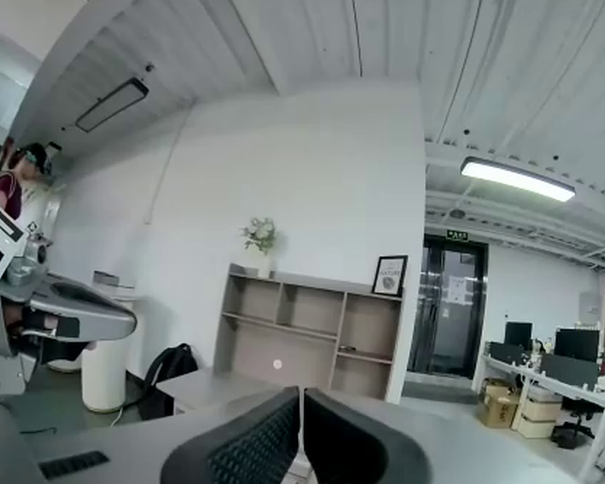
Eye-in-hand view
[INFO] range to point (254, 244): 30.8 inches
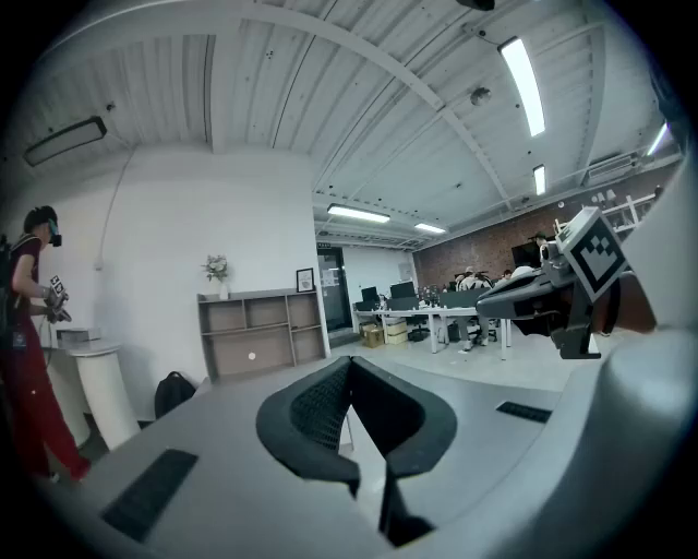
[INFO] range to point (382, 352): 89.9 inches
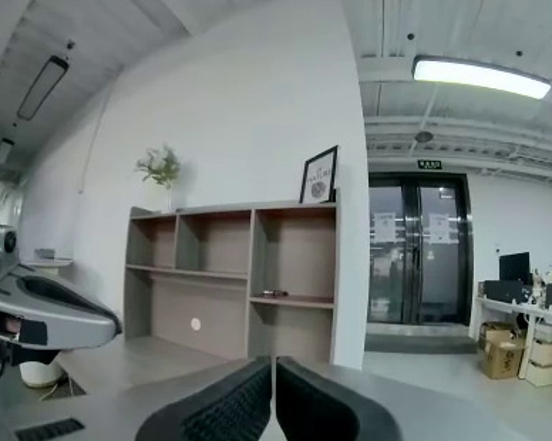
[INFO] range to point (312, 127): 22.2 inches
